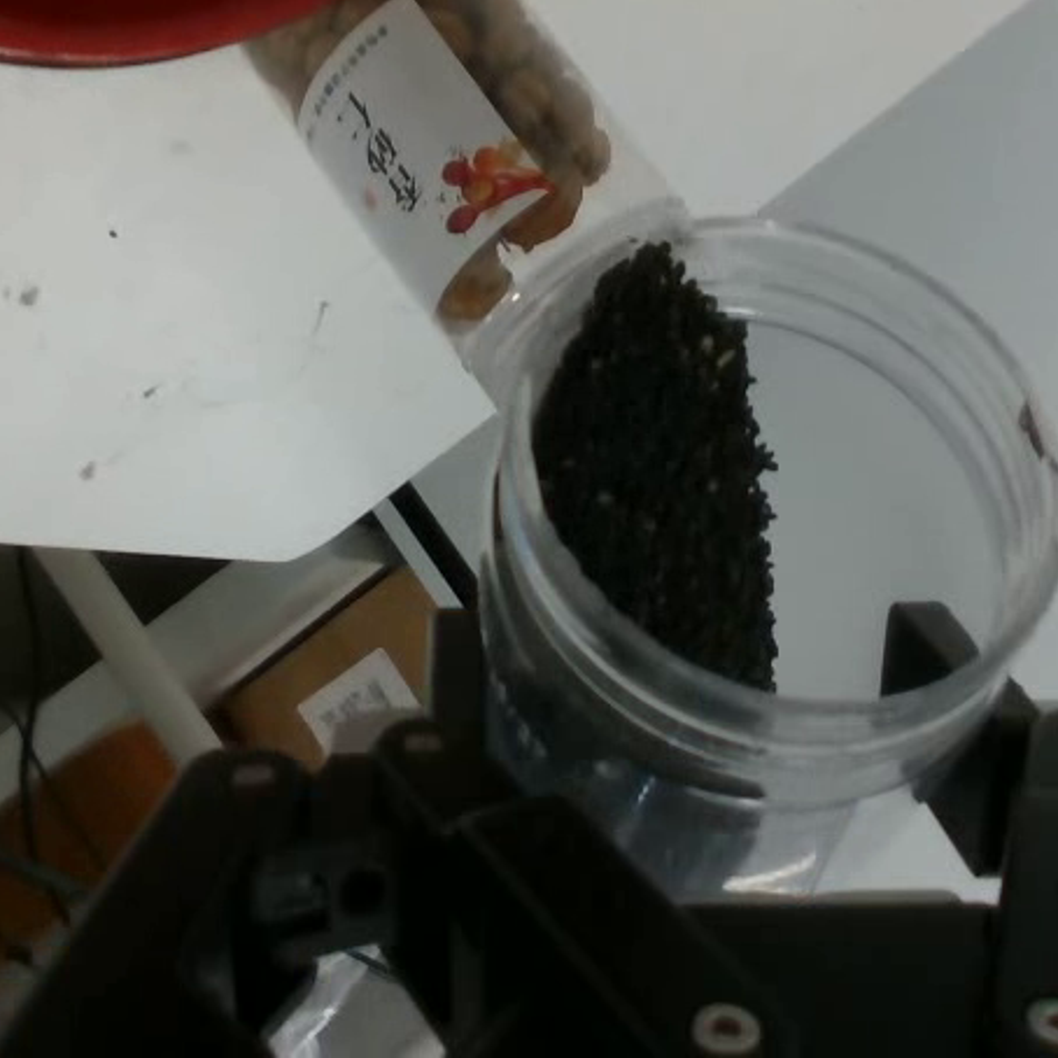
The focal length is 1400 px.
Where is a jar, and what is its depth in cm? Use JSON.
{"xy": [462, 136], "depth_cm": 31.2}
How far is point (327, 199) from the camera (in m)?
0.45
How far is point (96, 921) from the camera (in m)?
0.11
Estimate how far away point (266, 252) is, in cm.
45.8
